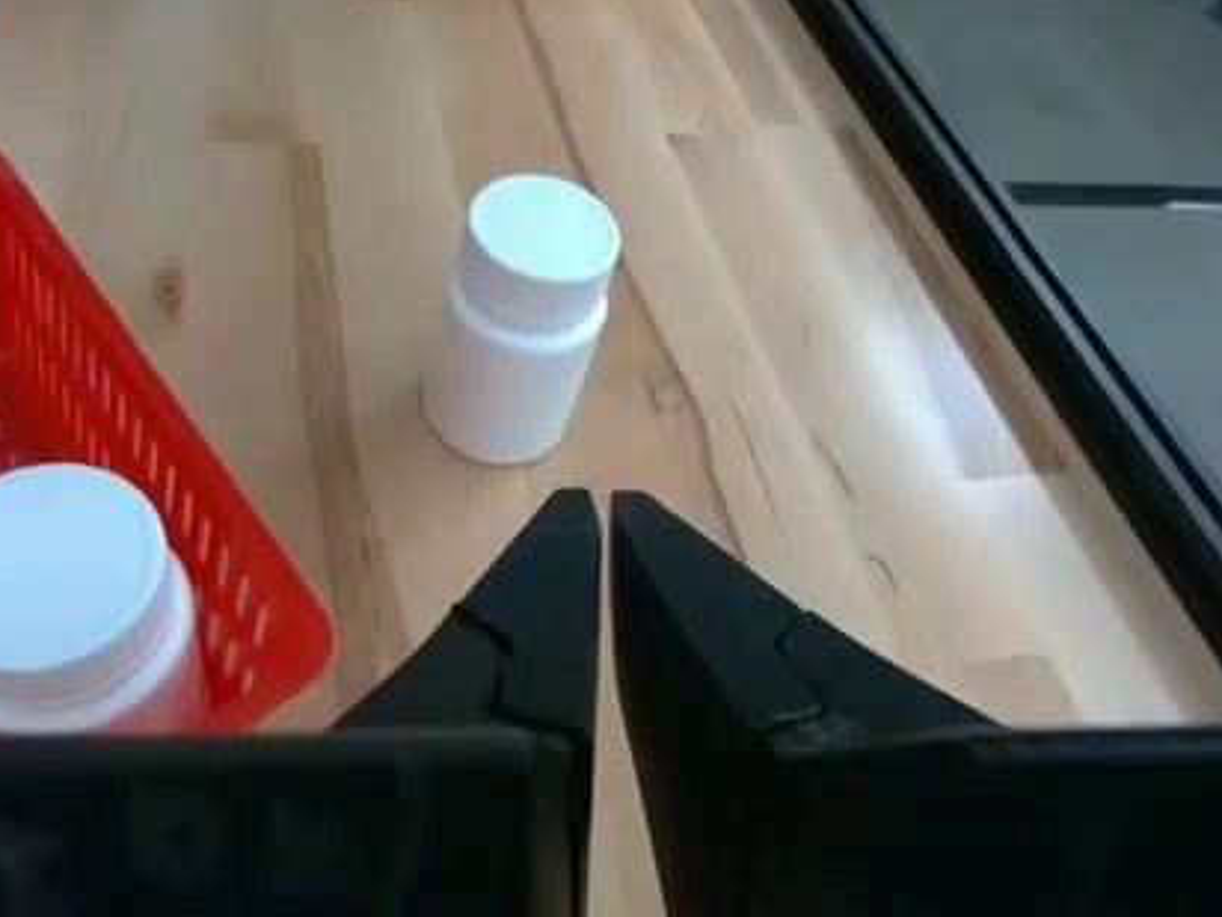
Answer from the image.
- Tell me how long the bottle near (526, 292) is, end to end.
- 0.077 meters.
